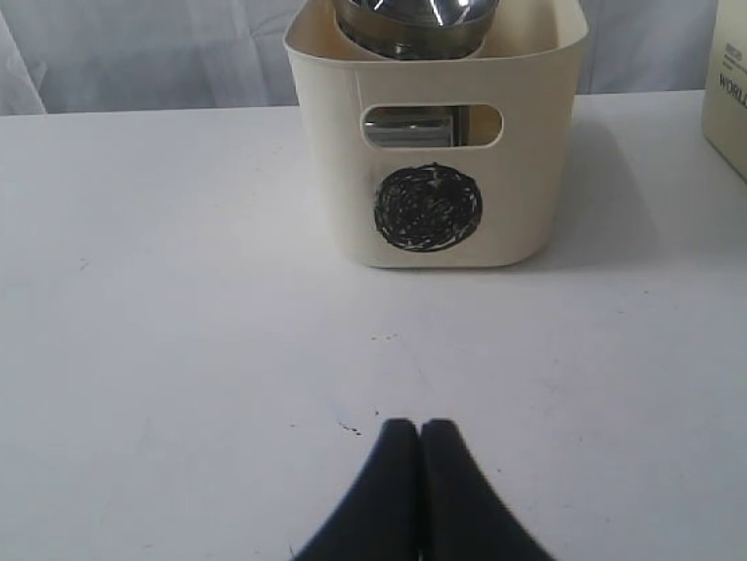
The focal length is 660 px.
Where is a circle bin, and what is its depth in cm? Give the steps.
Location: (437, 204)
Edge pixels: (307, 133), (568, 133)
Size in the image = 568 - 307 = 261 px
Real size: about 15.7 cm
Depth = focal length * real size / size in the image = 660 * 15.7 / 261 = 39.7 cm
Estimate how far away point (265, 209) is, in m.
0.524
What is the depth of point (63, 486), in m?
0.307
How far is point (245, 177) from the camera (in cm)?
57.2
